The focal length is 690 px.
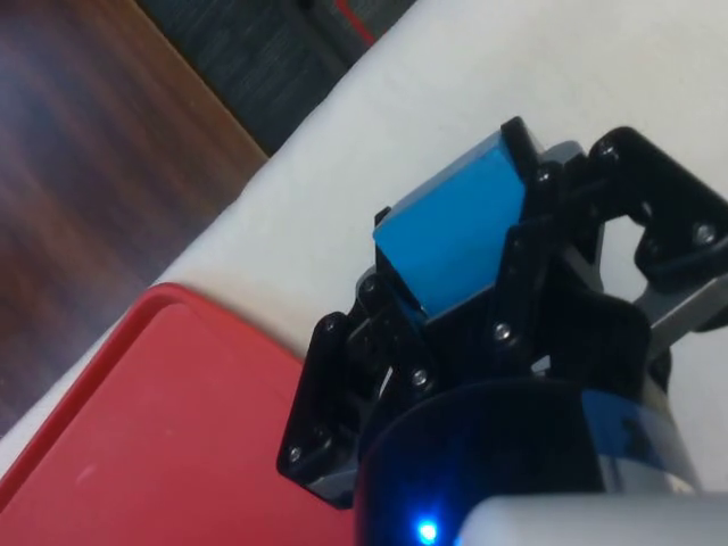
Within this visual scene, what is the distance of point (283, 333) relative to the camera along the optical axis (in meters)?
0.385

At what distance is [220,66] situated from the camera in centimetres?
119.5

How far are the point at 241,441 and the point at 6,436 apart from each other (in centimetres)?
17.0

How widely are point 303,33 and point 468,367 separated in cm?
109.5

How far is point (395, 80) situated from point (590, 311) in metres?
0.219

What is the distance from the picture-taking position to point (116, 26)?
40.8 centimetres

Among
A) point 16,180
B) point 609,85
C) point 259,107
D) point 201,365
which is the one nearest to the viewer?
point 609,85

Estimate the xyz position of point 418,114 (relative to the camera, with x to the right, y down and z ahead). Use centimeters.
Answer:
(2.5, -8.3, 33.7)

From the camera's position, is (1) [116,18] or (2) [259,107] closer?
(1) [116,18]

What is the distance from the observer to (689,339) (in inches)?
13.10

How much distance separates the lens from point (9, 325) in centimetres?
47.9

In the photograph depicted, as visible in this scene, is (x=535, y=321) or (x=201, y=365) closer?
(x=535, y=321)

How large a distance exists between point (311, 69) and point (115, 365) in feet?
2.777

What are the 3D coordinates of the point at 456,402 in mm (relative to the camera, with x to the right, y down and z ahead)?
(16, 21, 126)

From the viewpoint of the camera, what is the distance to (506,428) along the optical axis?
11.7 centimetres

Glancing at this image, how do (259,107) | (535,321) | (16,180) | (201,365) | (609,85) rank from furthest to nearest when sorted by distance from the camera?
(259,107) > (16,180) > (201,365) > (609,85) > (535,321)

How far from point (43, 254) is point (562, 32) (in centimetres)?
34.6

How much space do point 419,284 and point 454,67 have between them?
160 millimetres

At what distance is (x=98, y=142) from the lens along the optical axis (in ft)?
1.406

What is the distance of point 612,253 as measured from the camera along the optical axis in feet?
1.083

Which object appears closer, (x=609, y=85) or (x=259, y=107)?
(x=609, y=85)

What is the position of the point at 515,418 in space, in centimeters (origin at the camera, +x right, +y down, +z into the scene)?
(2.5, 2.3, 11.8)

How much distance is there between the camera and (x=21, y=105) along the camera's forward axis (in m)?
0.433
